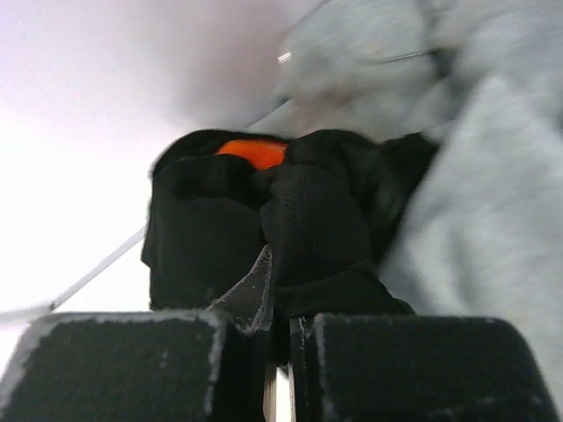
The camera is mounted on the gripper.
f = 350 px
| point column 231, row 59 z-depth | 39 cm |
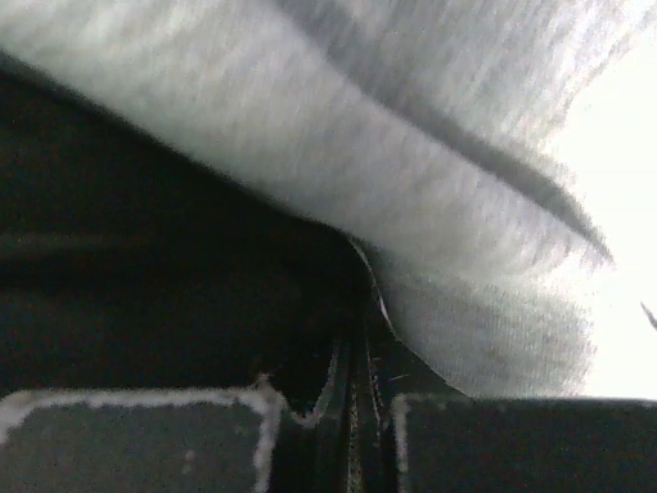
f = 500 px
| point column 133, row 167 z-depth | 11 cm |
